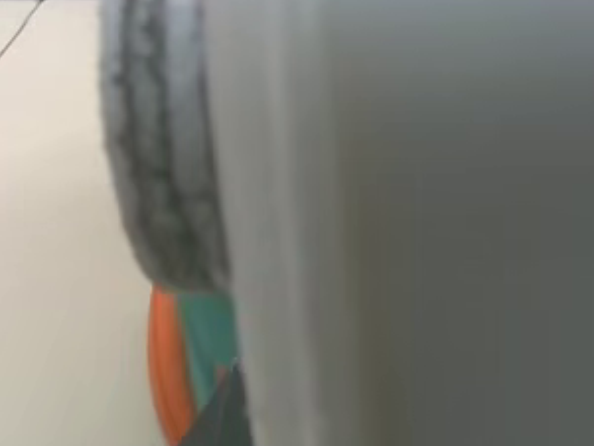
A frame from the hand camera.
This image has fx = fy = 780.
### Looking at this photo, what's the depth of point [298, 127]?
(A) 5 centimetres
(B) 3 centimetres
(C) 2 centimetres
A

### i need the depth for point [180, 275]
(A) 6 centimetres
(B) 4 centimetres
A

### Camera distance of point [135, 44]?
(A) 2 centimetres
(B) 3 centimetres
(C) 5 centimetres
C

